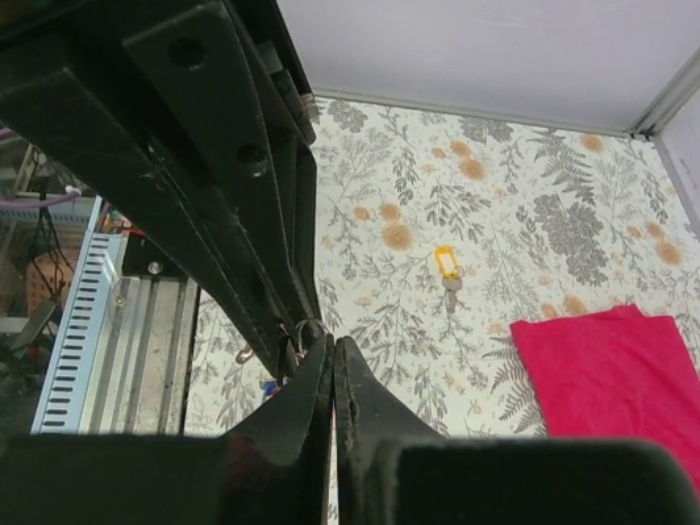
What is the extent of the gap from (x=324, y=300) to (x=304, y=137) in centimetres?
41.4

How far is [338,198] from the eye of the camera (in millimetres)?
674

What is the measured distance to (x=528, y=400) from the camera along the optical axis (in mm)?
570

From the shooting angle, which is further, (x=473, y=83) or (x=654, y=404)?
(x=473, y=83)

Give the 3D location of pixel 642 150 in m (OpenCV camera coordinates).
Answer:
(0.483, -0.184, 0.860)

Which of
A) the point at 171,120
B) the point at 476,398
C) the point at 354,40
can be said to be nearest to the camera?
the point at 171,120

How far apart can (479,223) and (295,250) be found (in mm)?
553

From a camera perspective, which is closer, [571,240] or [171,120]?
[171,120]

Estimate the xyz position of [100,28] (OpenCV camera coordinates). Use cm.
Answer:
(-5.1, -4.8, 10.6)

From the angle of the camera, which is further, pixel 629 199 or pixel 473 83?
pixel 473 83

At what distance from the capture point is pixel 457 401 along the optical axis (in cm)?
55.4

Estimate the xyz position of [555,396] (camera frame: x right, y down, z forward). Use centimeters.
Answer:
(22.5, 14.7, 56.1)

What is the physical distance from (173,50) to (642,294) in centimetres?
72.9

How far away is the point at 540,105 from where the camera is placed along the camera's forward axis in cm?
89.3

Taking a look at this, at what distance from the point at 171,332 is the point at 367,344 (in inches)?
8.26

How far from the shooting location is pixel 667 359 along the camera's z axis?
610 millimetres

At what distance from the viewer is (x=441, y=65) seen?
2.697 feet

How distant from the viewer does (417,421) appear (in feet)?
0.274

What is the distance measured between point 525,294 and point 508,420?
17.1cm

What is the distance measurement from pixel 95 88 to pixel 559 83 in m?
0.883

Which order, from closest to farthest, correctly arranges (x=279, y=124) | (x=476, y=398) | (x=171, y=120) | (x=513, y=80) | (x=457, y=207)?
(x=171, y=120) → (x=279, y=124) → (x=476, y=398) → (x=457, y=207) → (x=513, y=80)

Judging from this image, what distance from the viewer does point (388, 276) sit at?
2.044ft

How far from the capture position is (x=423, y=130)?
77.6cm
